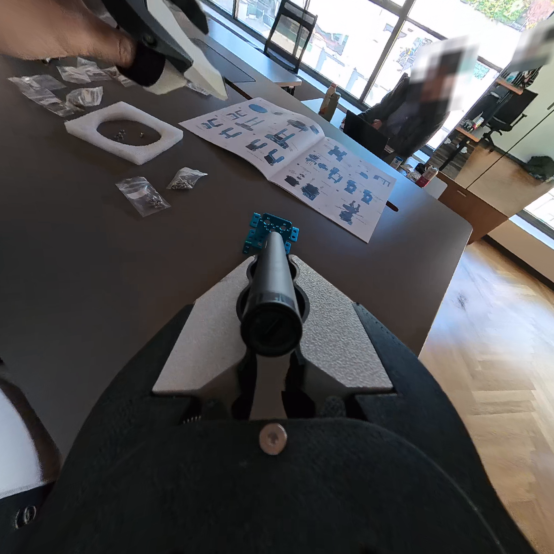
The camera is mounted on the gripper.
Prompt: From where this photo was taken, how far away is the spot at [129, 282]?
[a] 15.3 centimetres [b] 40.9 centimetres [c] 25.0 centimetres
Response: c

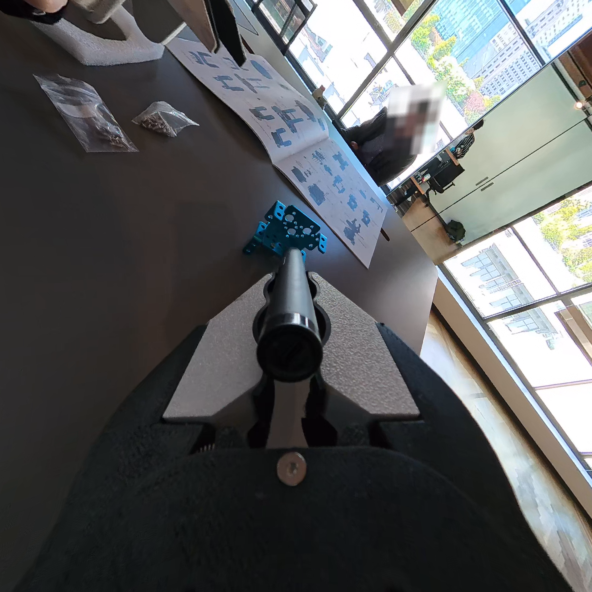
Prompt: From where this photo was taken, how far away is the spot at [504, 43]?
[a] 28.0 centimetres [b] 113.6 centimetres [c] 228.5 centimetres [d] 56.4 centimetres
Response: c

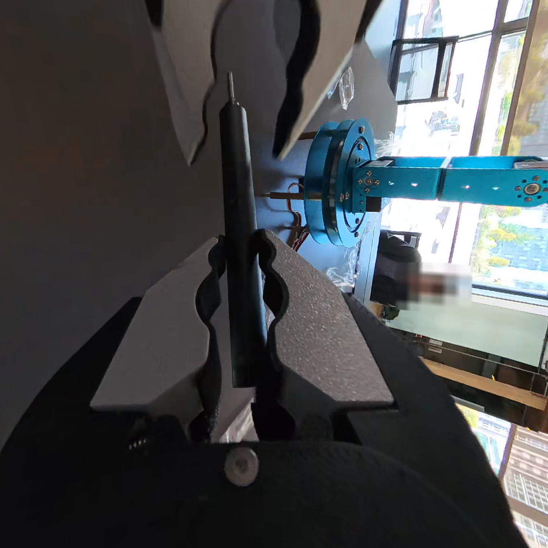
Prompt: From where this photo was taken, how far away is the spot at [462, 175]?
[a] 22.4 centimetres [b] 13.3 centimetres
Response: a

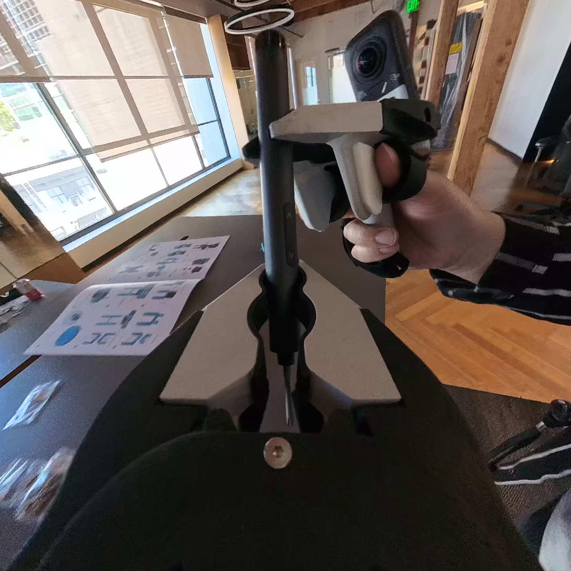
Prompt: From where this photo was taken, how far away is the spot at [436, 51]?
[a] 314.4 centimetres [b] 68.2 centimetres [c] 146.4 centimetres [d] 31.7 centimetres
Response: a

